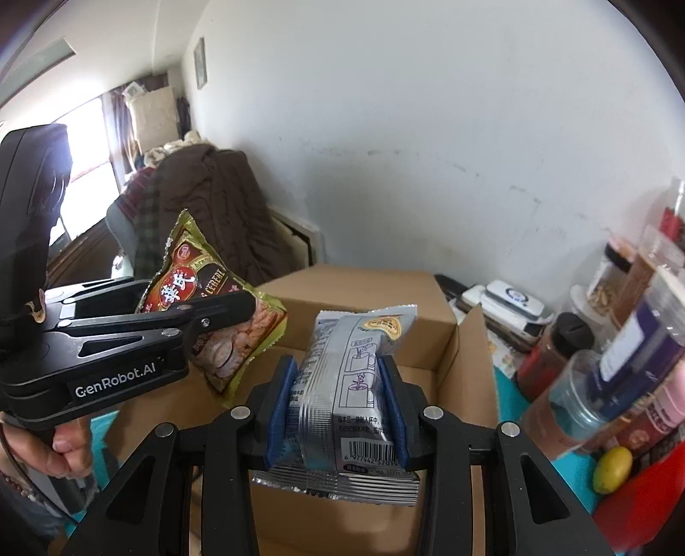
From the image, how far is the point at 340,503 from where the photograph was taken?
0.180 m

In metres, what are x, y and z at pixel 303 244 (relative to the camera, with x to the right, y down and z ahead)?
(-0.114, -0.158, 0.867)

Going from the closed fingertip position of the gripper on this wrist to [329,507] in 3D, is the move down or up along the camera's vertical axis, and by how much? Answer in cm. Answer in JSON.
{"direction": "down", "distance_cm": 15.7}

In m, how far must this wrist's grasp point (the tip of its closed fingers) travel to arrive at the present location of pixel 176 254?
0.110

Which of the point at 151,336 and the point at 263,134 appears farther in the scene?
the point at 263,134

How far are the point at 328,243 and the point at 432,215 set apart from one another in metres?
0.402

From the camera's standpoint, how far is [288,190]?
0.860 metres

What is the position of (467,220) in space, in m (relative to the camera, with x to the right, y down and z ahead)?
(0.214, -0.117, 0.386)

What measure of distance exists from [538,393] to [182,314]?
13.56 inches

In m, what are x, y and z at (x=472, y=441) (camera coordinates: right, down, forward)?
(0.041, 0.045, 0.063)

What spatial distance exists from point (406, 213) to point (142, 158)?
87.45 inches

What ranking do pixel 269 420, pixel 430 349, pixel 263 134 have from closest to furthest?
pixel 269 420
pixel 430 349
pixel 263 134

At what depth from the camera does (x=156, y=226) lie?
53.8 centimetres

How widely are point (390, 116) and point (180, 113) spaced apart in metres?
2.660

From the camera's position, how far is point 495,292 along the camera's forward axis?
338 millimetres

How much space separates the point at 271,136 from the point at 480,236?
773mm

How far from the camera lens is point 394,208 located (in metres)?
0.513

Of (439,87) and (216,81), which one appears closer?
(439,87)

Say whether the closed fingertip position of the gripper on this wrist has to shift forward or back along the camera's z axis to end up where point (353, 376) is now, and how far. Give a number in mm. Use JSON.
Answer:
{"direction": "back", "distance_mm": 34}

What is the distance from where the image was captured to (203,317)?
0.113m

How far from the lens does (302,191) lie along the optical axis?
0.787m

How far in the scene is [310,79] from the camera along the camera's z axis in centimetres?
50.7

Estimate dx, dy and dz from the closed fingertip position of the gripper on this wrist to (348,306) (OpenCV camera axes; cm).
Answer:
(1.0, -2.1, 13.2)

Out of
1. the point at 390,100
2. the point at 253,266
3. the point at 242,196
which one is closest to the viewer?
the point at 390,100

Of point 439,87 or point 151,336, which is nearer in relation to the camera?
point 151,336

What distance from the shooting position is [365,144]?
0.489m

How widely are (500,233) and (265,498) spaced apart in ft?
1.499
